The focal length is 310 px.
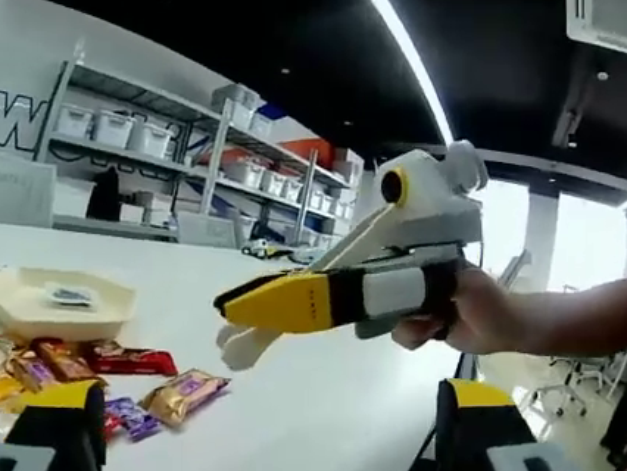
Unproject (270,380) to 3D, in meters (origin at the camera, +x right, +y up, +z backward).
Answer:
(-0.042, -0.151, -0.297)

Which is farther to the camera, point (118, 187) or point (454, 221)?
point (118, 187)

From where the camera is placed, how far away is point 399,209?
20.3 centimetres

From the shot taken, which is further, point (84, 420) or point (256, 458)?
point (256, 458)

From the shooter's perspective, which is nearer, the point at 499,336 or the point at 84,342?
the point at 499,336

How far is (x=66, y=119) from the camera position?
156.0 centimetres

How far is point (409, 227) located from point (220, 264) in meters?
0.898

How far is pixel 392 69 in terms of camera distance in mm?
3048

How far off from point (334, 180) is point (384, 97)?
1.505 m

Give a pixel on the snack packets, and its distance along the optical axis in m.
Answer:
(71, 374), 0.167 m

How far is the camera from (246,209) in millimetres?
3653

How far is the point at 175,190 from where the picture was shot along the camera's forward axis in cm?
288.5

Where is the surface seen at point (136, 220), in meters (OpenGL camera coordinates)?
(-1.539, 0.150, -2.409)

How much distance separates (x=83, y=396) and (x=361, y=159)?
5.778 meters

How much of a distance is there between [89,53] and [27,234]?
2.400m

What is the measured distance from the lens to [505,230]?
182.66 inches

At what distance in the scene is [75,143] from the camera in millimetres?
1605

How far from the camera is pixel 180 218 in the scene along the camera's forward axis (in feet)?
4.590
